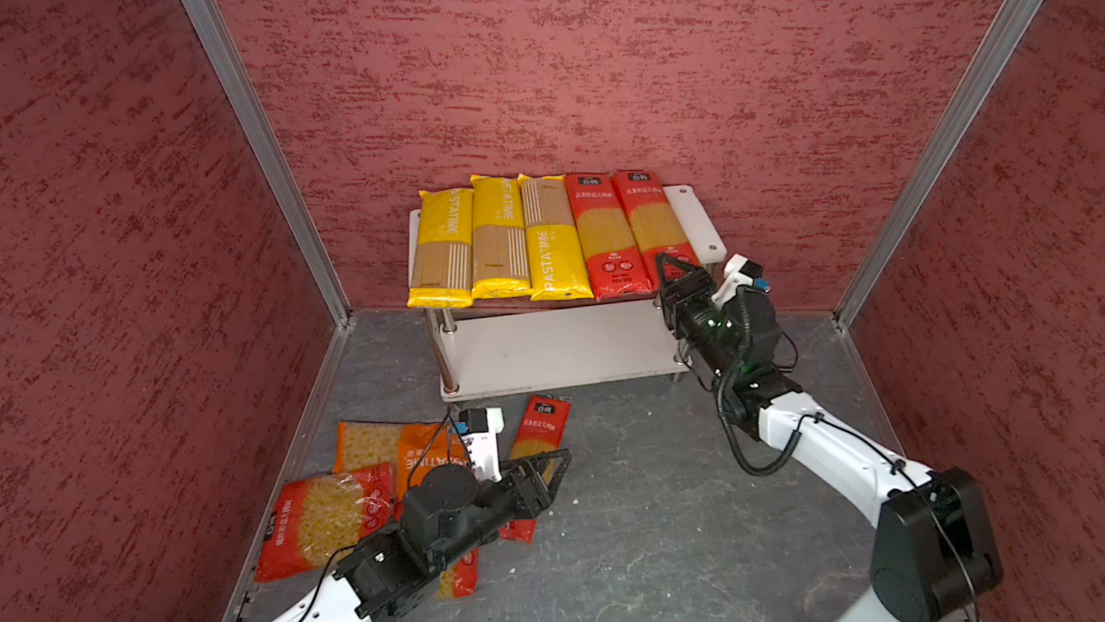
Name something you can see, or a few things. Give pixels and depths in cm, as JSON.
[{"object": "clear labelled spaghetti bag", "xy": [615, 262], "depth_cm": 78.3}]
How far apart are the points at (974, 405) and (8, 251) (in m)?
1.294
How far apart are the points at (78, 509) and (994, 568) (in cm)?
95.4
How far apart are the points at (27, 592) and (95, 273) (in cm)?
35.0
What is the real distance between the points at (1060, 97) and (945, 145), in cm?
20.3
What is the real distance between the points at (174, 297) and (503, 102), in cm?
58.1
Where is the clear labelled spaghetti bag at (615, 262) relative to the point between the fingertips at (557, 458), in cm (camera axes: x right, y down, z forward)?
8.5, -27.9, 7.2
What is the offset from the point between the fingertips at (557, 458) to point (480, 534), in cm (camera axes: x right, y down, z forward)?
-8.4, 6.6, -11.0
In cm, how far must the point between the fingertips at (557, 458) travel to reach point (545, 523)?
25.1
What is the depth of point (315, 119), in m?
0.914
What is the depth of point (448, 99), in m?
0.881
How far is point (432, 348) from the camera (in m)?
0.899
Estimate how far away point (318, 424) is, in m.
1.053
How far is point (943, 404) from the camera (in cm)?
94.7
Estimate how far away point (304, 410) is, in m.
1.119
